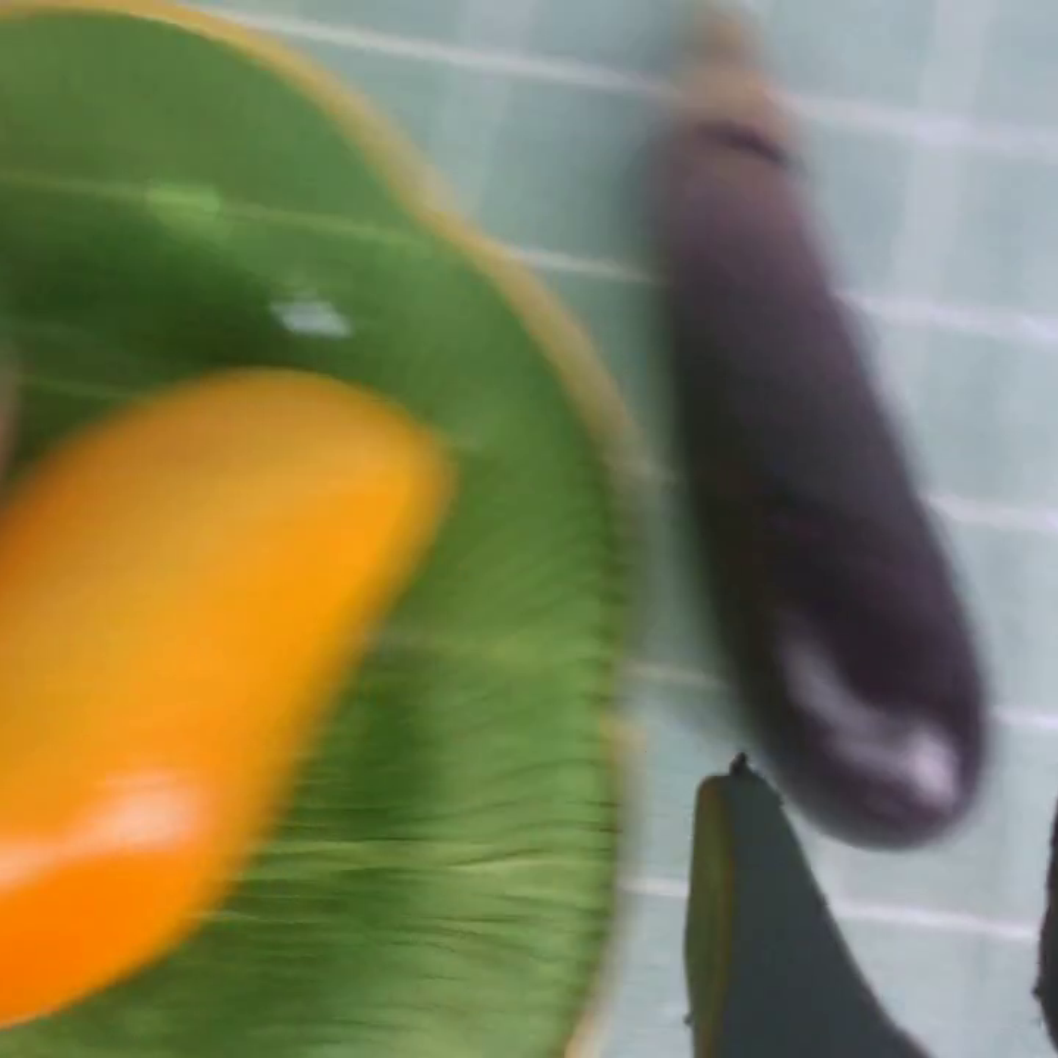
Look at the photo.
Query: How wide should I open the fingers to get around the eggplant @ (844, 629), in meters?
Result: 0.04 m
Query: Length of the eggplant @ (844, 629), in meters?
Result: 0.15 m
